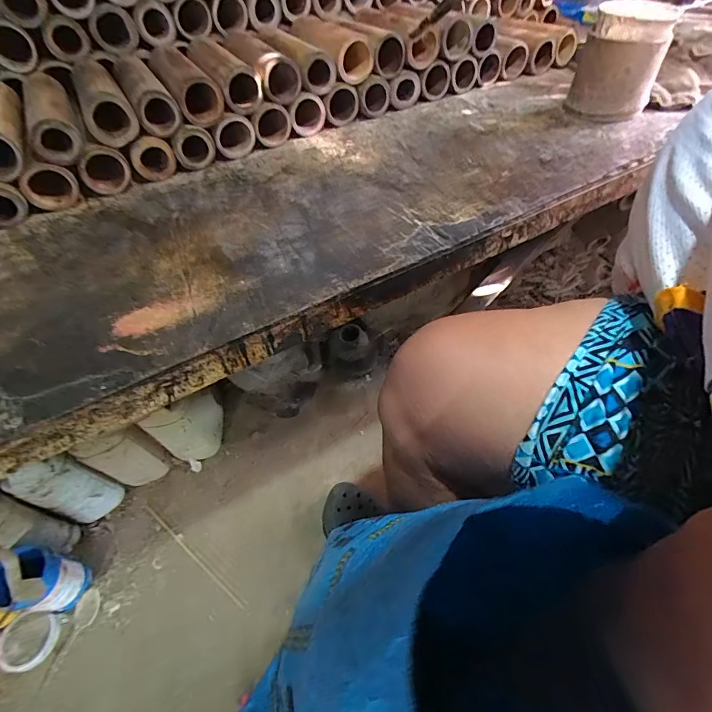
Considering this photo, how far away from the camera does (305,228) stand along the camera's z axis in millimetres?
461

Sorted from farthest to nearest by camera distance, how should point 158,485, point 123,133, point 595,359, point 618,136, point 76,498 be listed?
point 158,485, point 76,498, point 618,136, point 123,133, point 595,359

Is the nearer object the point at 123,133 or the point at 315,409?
the point at 123,133

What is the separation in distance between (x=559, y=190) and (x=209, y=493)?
0.788m

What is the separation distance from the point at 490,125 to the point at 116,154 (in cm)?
51.2

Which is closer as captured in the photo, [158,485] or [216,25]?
[216,25]

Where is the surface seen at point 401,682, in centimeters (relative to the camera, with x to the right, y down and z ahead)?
(1.6, 11.9, 14.8)

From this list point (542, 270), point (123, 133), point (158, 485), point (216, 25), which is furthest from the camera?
point (542, 270)

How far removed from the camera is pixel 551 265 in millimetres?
993

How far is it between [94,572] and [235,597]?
0.272 meters

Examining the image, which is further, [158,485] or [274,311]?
[158,485]

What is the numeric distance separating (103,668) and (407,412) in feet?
2.365

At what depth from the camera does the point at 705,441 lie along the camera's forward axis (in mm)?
259

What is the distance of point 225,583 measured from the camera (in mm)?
725

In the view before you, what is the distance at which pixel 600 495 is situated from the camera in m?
0.281

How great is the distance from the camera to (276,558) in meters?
0.741

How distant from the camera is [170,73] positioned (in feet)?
1.725

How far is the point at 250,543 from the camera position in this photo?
0.756 metres

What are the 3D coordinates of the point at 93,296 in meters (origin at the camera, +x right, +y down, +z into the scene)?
(-0.265, -0.060, 0.410)

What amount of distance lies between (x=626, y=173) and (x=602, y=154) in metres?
0.041

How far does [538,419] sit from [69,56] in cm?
74.3

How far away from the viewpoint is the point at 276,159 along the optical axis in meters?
0.568

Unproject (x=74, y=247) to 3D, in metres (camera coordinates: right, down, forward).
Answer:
(-0.321, -0.124, 0.463)
